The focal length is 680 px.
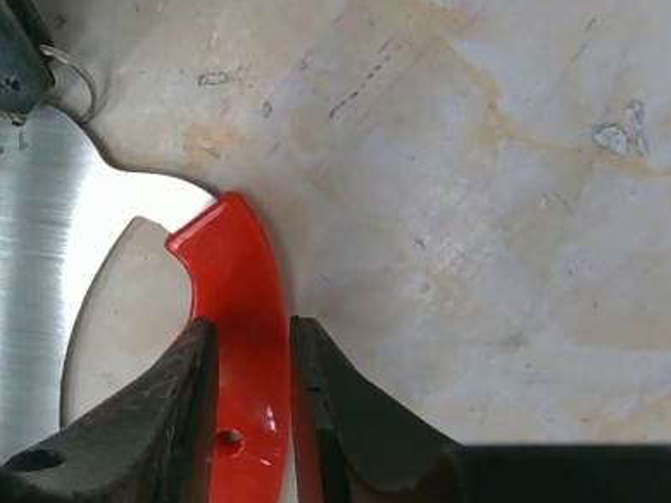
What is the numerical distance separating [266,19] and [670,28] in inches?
3.24

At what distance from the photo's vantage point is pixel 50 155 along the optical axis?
0.146 metres

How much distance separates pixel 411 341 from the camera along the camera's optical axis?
16.0 cm

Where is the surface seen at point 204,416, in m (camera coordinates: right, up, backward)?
(-0.026, -0.033, -0.133)

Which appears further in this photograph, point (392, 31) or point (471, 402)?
point (471, 402)

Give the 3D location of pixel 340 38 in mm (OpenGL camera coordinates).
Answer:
(1, 44, -141)

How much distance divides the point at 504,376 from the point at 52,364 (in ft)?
0.355

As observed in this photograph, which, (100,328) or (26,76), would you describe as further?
(100,328)

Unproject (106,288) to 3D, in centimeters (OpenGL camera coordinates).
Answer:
(-5.4, -0.9, -15.5)

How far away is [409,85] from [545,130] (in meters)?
0.031

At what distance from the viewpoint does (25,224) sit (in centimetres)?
15.0

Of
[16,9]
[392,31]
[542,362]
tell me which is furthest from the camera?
[542,362]

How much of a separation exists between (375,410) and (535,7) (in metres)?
0.093

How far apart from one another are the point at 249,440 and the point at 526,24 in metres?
0.106

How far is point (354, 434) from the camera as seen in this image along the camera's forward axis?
0.084 meters

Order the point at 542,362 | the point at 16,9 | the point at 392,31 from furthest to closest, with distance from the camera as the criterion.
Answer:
the point at 542,362, the point at 392,31, the point at 16,9

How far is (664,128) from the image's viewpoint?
14.8 cm

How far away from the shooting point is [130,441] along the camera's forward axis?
7.9 cm

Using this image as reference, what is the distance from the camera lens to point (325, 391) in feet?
0.329

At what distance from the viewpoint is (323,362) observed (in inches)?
4.45

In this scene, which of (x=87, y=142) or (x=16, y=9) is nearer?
(x=16, y=9)

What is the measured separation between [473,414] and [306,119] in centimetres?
8.0

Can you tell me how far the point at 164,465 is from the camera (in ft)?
0.274
